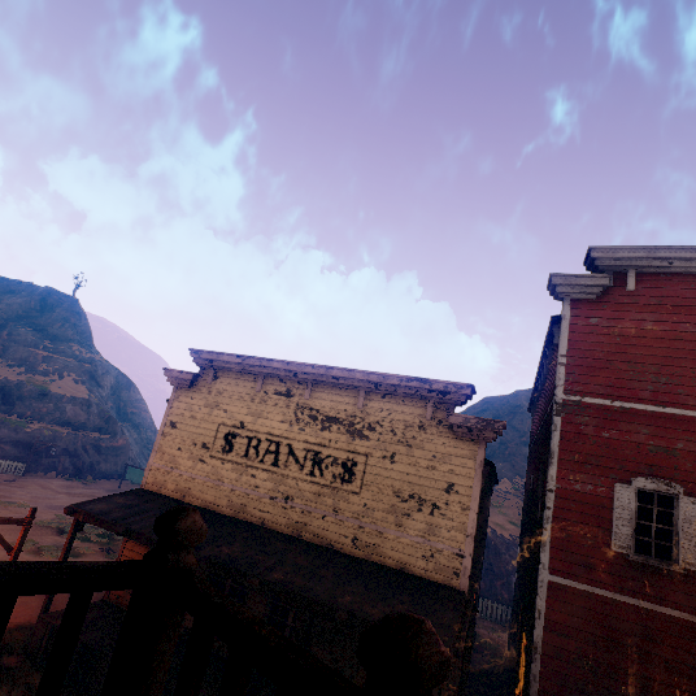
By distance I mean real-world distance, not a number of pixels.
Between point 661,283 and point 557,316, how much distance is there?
7.73ft

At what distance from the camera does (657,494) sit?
29.5 ft

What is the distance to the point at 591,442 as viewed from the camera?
956cm

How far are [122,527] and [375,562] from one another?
6.28 meters

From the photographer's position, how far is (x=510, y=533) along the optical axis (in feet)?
102

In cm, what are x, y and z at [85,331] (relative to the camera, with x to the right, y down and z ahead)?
(-3848, -227, 5994)

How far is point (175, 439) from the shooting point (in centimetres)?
1324

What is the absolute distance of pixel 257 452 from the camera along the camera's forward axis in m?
12.1

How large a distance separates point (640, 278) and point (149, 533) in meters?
13.5

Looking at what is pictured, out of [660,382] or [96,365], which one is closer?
[660,382]

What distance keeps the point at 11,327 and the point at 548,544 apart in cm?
6217

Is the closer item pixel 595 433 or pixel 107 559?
pixel 595 433

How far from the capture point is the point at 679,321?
981 cm

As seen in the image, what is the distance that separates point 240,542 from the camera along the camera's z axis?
33.1 feet

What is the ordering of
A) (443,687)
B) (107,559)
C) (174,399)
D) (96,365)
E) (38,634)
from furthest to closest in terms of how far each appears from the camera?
(96,365), (107,559), (174,399), (38,634), (443,687)

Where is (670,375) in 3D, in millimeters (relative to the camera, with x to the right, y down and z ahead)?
(7253, 647, 9509)

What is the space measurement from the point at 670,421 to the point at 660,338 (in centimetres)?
194

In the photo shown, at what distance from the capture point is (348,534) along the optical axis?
1049 centimetres

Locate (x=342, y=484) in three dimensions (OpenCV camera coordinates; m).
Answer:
(-0.16, 3.66, 10.99)

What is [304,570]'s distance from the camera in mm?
9114

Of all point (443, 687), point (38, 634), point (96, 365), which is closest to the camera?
point (443, 687)

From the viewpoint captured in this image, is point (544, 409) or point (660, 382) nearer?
point (660, 382)

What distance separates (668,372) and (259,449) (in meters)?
10.5
